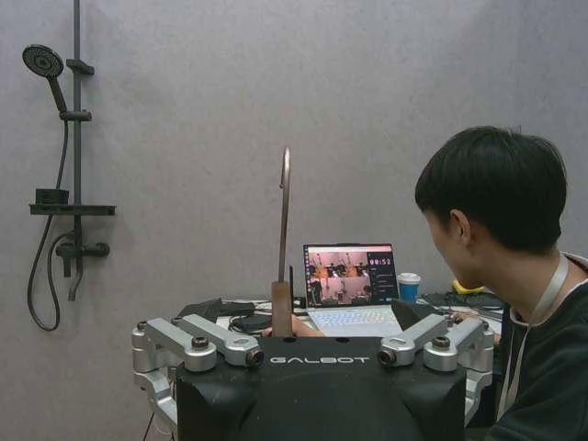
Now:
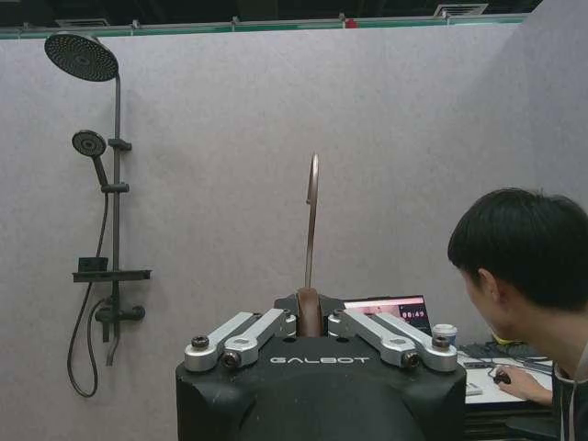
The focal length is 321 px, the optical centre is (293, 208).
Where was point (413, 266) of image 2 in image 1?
[385, 216]
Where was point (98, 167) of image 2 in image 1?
[55, 90]
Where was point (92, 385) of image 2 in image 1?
[54, 319]
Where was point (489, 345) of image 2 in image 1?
[449, 295]
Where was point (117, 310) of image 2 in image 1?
[79, 245]
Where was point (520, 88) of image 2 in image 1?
[510, 40]
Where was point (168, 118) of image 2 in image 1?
[135, 42]
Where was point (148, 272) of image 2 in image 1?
[112, 208]
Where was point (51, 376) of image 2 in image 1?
[11, 309]
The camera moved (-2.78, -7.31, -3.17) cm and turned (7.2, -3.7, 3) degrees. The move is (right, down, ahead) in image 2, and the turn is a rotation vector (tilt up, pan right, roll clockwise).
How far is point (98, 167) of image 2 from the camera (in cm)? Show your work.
Match in image 1: (55, 90)
Lens distortion: too large to triangulate
Depth by eye ≈ 129.5 cm
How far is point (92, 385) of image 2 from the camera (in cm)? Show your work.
Match in image 1: (54, 319)
Lens distortion: too large to triangulate
Depth by eye ≈ 131.0 cm
